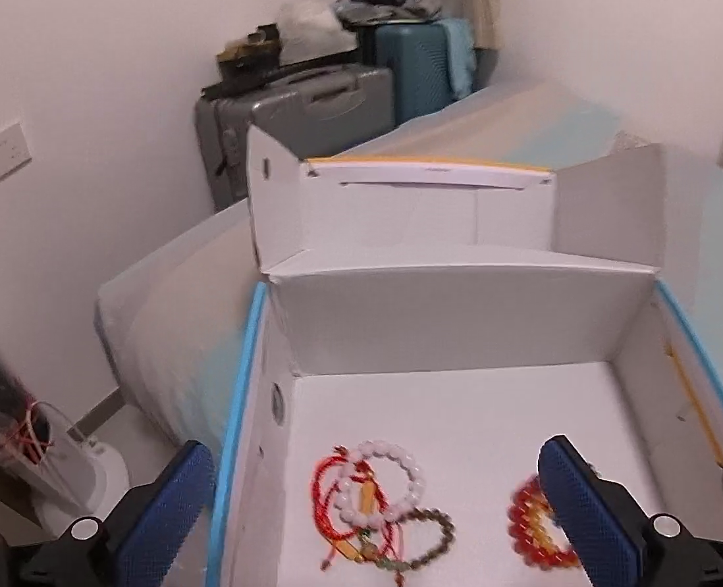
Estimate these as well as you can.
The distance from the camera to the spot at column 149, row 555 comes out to 64 mm.
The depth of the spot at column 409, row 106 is 1015 mm.
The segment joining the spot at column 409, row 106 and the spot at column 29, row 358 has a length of 1160 mm.
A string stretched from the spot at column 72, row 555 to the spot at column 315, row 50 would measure 981 mm.
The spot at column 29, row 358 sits 717 mm from the camera.
